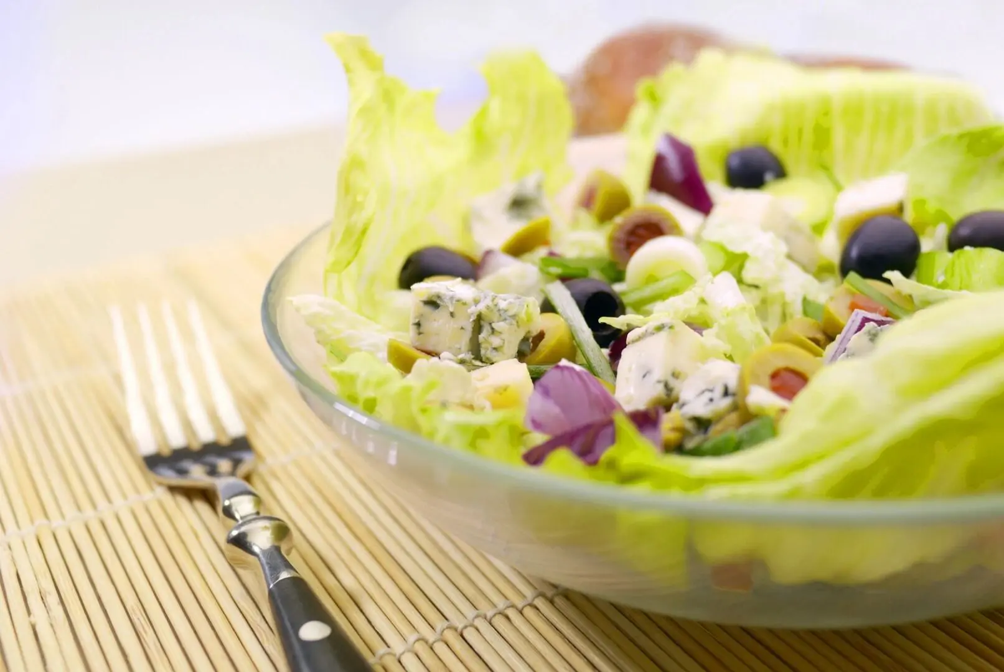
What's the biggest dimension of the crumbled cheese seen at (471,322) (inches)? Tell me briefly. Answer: Around 1.2 inches, longest side.
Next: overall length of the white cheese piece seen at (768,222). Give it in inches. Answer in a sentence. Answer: It's about 1.2 inches long.
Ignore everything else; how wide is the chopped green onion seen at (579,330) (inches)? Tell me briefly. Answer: Roughly 0.2 inches.
